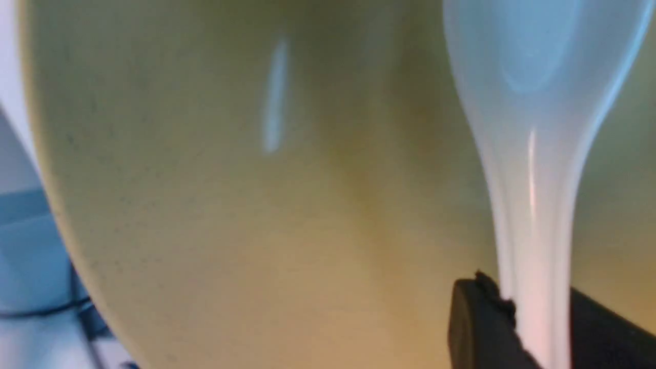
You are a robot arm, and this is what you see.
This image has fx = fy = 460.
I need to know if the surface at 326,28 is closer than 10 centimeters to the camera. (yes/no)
no
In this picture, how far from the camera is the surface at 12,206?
24 centimeters
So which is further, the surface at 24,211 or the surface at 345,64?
the surface at 24,211
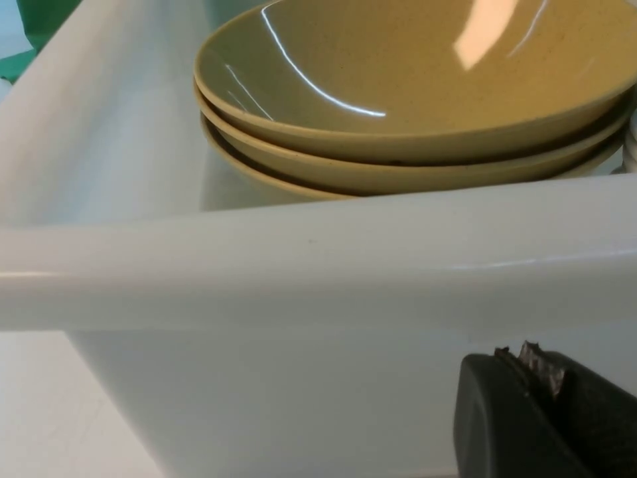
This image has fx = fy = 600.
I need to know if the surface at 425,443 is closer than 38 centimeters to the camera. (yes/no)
yes
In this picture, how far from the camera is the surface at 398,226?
14 centimeters
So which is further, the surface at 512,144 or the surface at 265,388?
the surface at 512,144
